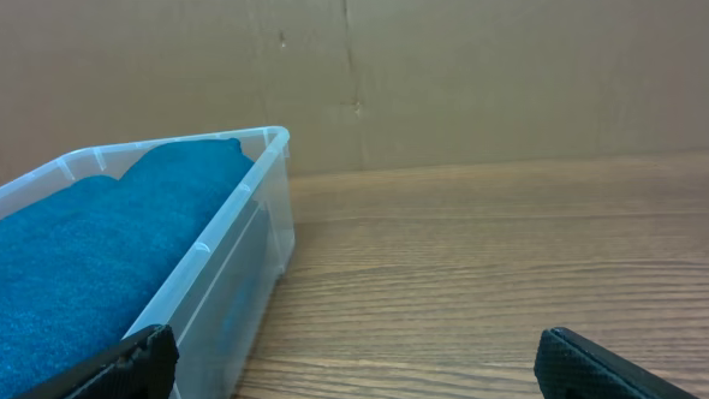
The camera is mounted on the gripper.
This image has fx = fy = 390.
the surface at x=239, y=210 z-depth (cm): 28.0
more distant of the surface at x=440, y=316 / the surface at x=346, y=23: surface at x=346, y=23
range to the surface at x=299, y=214 (cm): 54.0
3D distance between the surface at x=299, y=214 and the surface at x=239, y=210 (cm): 26.0
distance camera to the surface at x=231, y=185 (cm): 34.6
the surface at x=552, y=16 to the surface at x=231, y=185 dist (cm): 46.5
the surface at x=363, y=225 depth estimate (cm): 49.0
